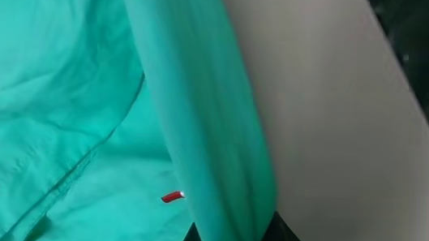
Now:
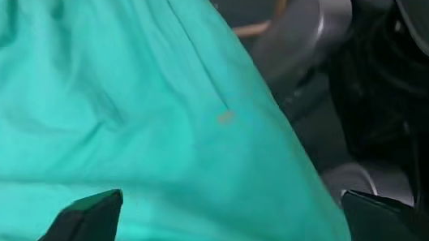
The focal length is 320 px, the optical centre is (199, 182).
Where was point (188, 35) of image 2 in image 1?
out of view
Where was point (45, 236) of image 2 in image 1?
on the gripper
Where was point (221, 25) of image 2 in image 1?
out of view
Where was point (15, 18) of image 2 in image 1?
out of view
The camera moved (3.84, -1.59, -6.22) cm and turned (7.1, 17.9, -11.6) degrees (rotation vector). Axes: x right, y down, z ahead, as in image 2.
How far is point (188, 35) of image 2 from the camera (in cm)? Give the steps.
Same point in image 1: out of view, so can't triangulate
Depth ≈ 22.3 cm
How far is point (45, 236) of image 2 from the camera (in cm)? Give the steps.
Same point in image 1: it moves with the camera, so can't triangulate
Depth ≈ 7.2 cm
